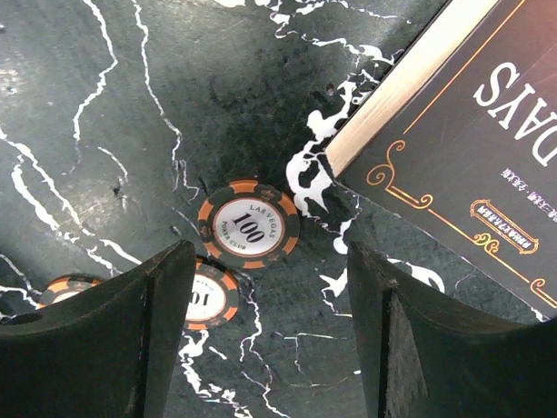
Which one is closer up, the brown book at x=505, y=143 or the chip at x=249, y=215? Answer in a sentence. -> The closer one is the brown book.
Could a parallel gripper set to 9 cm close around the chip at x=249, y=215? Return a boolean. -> True
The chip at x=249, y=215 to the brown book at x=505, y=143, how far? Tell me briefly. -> Straight line: 9.3 cm.
